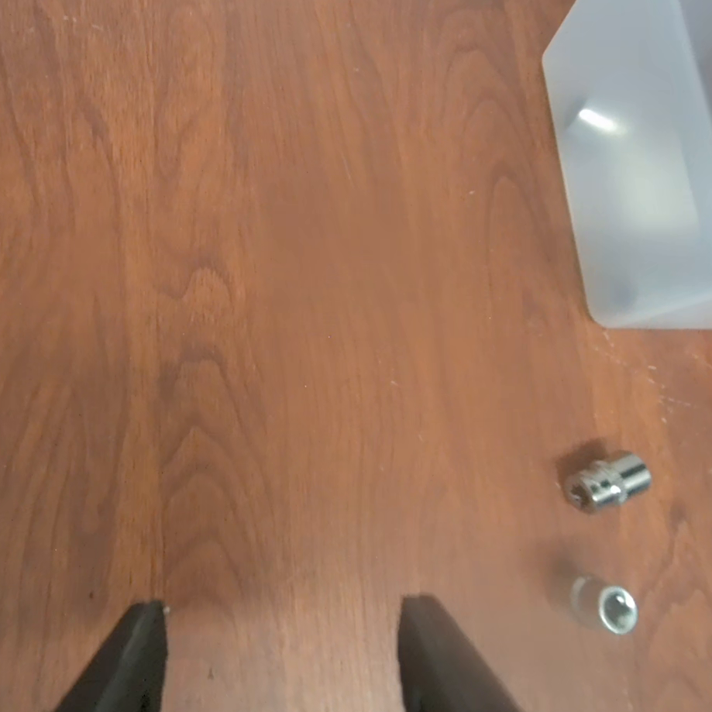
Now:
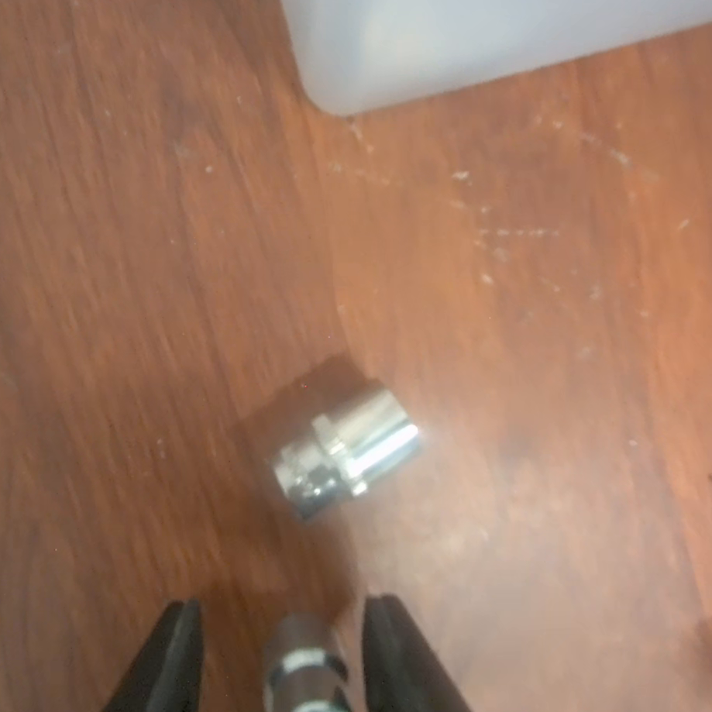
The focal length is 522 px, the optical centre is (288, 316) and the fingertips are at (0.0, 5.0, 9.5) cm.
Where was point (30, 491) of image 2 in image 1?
[444, 466]
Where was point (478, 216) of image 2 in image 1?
[660, 389]
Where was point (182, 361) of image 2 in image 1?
[521, 422]
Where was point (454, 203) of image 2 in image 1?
[649, 379]
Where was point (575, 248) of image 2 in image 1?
[705, 417]
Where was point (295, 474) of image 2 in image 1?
[594, 481]
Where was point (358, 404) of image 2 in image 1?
[620, 457]
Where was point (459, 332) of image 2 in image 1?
[650, 443]
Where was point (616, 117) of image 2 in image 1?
out of view
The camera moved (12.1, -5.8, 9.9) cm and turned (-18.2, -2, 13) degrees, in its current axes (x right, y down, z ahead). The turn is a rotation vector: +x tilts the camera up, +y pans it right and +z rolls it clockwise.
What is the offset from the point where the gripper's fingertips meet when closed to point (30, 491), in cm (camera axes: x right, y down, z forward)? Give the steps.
Match in image 1: (444, 466)
Lens distortion: small
Without the rotation = (444, 466) rotated by (18.2, 2, -13) degrees = (470, 258)
Parallax in x = 470 - 30 = 440 px
Pixels from centre = 470 - 288 = 182 px
Depth = (focal length · move right - pixels from centre · move ahead) / parallax = (522 · 12.1 - 182 · 9.9) / 440 = (6316.2 - 1801.8) / 440 = 4514.4 / 440 = 10.3 cm
Right of the camera ≈ -5.1 cm
Down from the camera ≈ 3.2 cm
Offset = (right, down, depth) - fingertips = (-5.1, 3.2, 10.3) - (0.0, 5.0, 9.5) = (-5.1, -1.8, 0.8) cm
Between the fingers? no
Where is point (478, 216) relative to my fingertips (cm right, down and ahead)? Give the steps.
Match in image 1: (660, 389)
Lens distortion: small
Without the rotation = (660, 389) rotated by (18.2, 2, -13) degrees = (689, 129)
Parallax in x = 689 - 478 = 211 px
Pixels from centre = 689 - 288 = 401 px
Depth = (focal length · move right - pixels from centre · move ahead) / parallax = (522 · 12.1 - 401 · 9.9) / 211 = (6316.2 - 3969.9) / 211 = 2346.3 / 211 = 11.1 cm
Right of the camera = (x - centre x) · depth / focal length = (478 - 288) · 11.1 / 522 = 4.0 cm
Down from the camera = (y - centre y) · depth / focal length = (216 - 316) · 11.1 / 522 = -2.1 cm
Offset = (right, down, depth) - fingertips = (4.0, -2.1, 11.1) - (0.0, 5.0, 9.5) = (4.0, -7.1, 1.6) cm
Between the fingers? no
